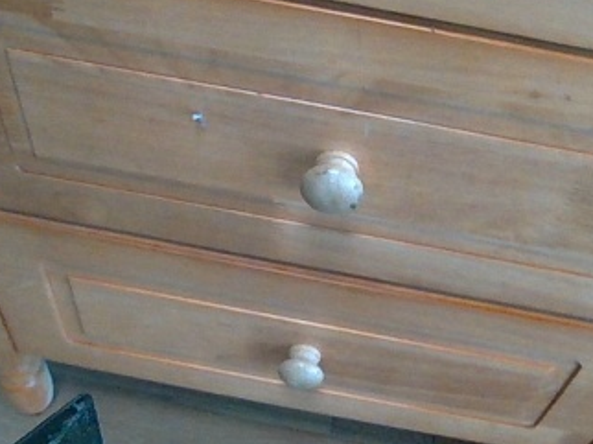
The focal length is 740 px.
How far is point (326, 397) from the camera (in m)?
0.460
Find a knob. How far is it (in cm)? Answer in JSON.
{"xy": [334, 188], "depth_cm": 28.9}
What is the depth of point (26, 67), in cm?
29.1
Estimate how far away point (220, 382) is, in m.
0.467
